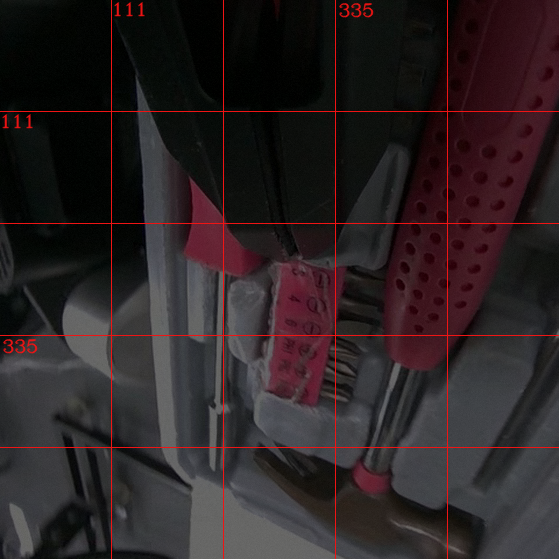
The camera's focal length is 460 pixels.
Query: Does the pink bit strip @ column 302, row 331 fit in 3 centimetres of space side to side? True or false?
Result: true
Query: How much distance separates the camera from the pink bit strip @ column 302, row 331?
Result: 12.0 centimetres
